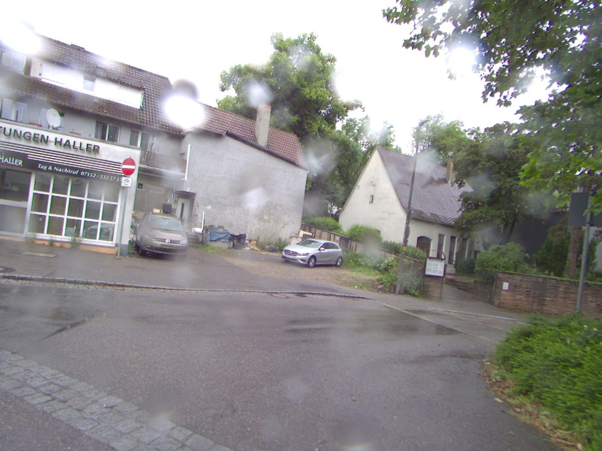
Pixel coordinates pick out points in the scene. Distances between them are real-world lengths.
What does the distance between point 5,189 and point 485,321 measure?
20.3m

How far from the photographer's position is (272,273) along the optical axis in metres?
16.0

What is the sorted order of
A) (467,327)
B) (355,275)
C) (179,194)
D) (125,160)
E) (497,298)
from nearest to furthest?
(467,327) → (125,160) → (355,275) → (497,298) → (179,194)

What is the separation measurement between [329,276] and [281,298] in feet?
24.7

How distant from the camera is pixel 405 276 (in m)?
18.9

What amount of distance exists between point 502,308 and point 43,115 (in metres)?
27.3

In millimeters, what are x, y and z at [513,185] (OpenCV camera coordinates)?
(14738, -2670, 26855)

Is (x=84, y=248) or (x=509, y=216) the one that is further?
(x=509, y=216)

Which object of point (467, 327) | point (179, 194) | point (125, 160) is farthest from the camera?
point (179, 194)

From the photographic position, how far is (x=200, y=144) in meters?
24.2

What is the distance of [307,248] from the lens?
1980 centimetres

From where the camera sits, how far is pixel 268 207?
26914mm

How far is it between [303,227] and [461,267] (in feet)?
46.2

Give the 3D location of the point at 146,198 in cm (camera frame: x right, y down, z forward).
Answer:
(-998, -169, 2345)

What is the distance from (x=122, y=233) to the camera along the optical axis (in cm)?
1312

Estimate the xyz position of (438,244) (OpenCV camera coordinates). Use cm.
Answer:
(1150, 158, 3185)

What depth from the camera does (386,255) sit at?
2145 centimetres

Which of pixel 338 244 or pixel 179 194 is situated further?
pixel 179 194

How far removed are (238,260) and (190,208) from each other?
884 centimetres

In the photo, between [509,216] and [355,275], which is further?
[509,216]

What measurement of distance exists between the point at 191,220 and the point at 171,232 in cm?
1044

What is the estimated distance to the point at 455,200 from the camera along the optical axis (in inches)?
1422

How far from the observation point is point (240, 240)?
986 inches
